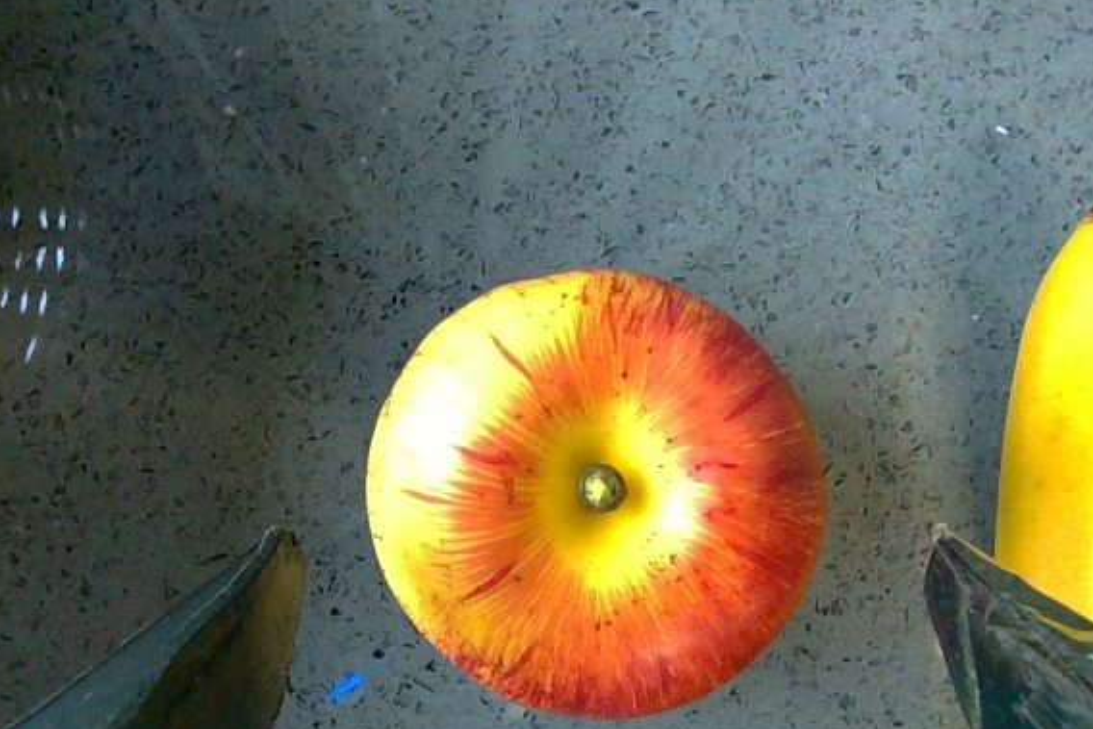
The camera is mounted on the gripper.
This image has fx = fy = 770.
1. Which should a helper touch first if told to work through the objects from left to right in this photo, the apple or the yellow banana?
The apple
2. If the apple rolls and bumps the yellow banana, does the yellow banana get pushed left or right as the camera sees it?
Right
